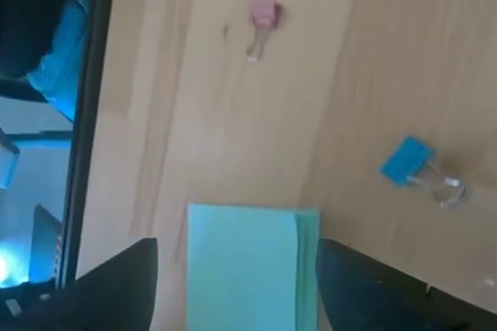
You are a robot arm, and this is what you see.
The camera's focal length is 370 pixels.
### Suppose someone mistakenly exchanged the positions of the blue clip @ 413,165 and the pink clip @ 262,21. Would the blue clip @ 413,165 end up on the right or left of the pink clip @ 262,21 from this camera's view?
left

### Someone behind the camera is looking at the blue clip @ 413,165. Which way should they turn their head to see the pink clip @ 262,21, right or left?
left

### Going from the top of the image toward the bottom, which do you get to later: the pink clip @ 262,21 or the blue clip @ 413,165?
the blue clip

